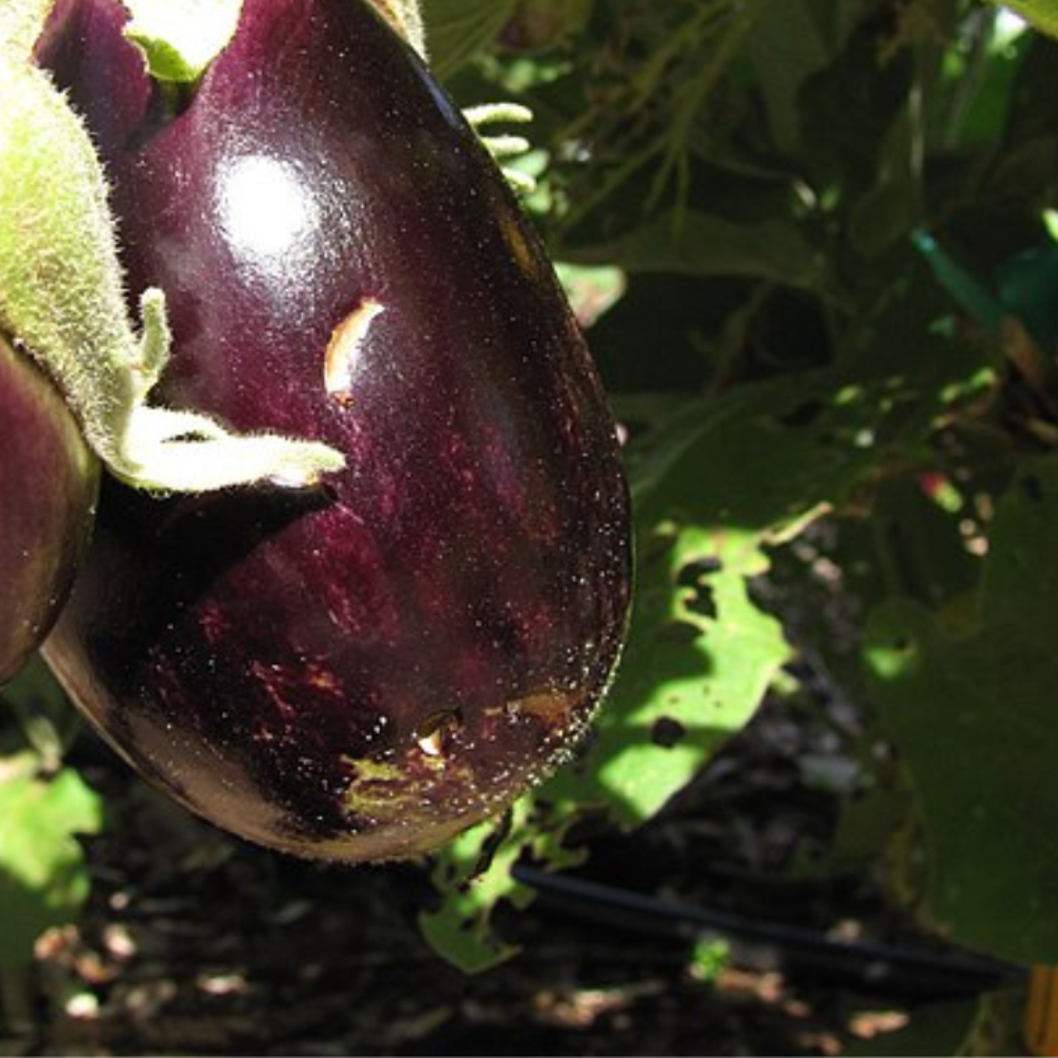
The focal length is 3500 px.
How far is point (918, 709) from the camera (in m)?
0.84
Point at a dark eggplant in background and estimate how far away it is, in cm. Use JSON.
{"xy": [374, 363], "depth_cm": 50.4}
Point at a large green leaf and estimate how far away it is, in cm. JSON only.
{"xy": [706, 594], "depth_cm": 76.4}
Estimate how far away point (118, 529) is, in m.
0.51
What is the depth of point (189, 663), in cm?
51.0
